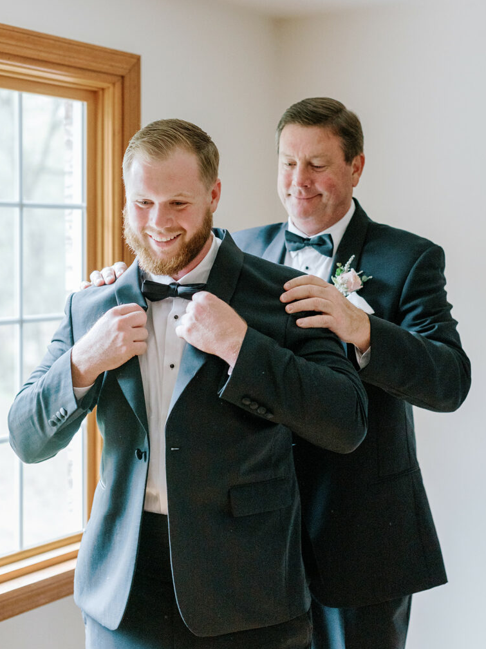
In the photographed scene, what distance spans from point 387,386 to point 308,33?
243cm

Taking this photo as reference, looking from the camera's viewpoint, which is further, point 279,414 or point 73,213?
point 73,213

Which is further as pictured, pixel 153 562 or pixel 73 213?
pixel 73 213

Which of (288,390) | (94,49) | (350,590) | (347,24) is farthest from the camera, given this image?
(347,24)

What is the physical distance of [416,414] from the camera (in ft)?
10.9

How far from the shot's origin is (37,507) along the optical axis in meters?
2.99

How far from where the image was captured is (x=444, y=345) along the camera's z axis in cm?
196

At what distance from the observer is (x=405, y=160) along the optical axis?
330cm

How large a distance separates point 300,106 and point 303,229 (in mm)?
372

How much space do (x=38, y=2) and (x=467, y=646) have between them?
10.5 ft

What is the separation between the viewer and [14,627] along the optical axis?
2671 mm

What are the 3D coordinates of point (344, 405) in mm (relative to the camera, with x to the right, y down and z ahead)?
(210, 167, 1467)

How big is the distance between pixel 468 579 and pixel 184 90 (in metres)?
2.54

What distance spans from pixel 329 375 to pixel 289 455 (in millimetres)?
255

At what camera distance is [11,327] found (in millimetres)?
2813

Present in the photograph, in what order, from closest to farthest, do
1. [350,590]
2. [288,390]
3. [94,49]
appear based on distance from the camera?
[288,390]
[350,590]
[94,49]

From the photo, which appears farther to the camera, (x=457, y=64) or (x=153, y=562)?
(x=457, y=64)

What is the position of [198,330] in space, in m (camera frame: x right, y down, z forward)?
(-0.09, 0.01, 1.45)

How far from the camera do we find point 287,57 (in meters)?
3.74

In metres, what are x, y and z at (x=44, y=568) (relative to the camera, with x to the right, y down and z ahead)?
(-0.79, 0.97, 2.84)

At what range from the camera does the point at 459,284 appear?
10.3ft

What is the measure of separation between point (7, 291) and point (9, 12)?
3.33 feet

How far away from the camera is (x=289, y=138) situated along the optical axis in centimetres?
219
